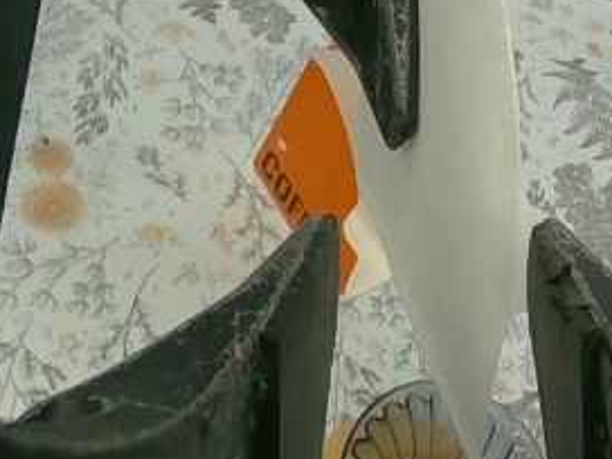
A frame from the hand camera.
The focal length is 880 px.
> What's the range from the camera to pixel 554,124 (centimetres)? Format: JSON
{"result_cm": 81.4}
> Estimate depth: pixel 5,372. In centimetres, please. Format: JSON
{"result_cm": 55.4}
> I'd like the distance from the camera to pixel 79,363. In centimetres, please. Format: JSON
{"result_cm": 56.9}
